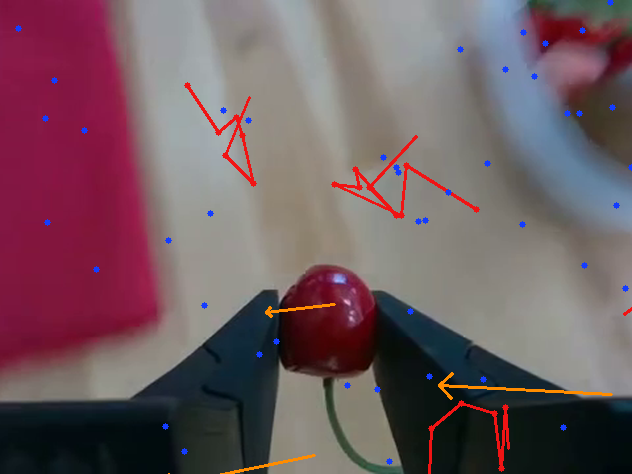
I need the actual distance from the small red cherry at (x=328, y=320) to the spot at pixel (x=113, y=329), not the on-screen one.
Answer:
13.0 cm.
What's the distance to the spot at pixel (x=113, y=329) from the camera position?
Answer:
18.1 cm.
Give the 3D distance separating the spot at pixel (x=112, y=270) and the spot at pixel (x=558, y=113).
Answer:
20.6 cm.
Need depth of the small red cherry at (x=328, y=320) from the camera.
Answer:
9.0 cm.
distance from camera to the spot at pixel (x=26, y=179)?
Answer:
20.0 cm.
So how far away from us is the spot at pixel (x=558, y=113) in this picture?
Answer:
18.8 cm.
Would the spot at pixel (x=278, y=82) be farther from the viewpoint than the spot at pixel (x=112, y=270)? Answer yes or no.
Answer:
Yes.
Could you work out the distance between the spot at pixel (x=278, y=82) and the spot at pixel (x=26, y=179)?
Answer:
13.7 cm.
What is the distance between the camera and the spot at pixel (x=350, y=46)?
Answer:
24.4 cm.
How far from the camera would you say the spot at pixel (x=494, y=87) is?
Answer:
23.5 cm.
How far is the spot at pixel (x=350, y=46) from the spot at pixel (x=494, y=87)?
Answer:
8.1 cm.
